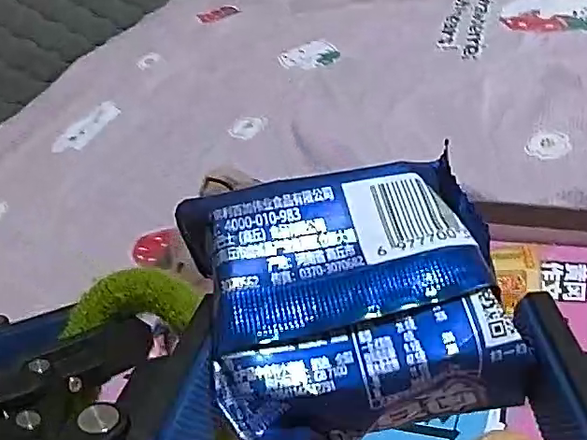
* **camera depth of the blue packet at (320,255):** 10.8 cm.
